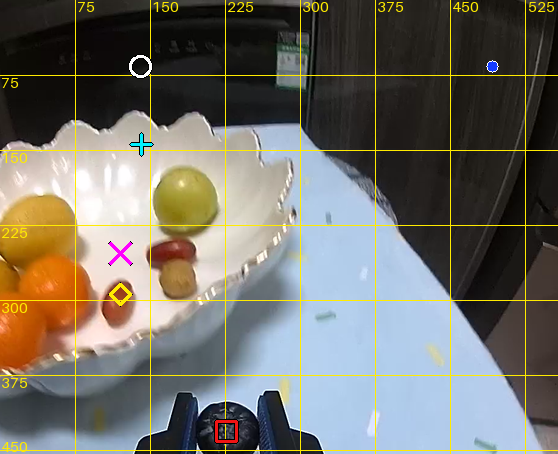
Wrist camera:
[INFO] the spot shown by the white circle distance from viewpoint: 53.0 centimeters
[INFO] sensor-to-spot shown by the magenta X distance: 25.4 centimeters
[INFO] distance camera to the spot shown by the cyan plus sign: 32.0 centimeters
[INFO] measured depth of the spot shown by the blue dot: 42.9 centimeters
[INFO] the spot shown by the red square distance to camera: 9.8 centimeters
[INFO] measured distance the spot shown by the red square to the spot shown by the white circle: 57.2 centimeters
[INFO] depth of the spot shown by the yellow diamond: 20.1 centimeters
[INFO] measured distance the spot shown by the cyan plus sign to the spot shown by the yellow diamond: 16.7 centimeters
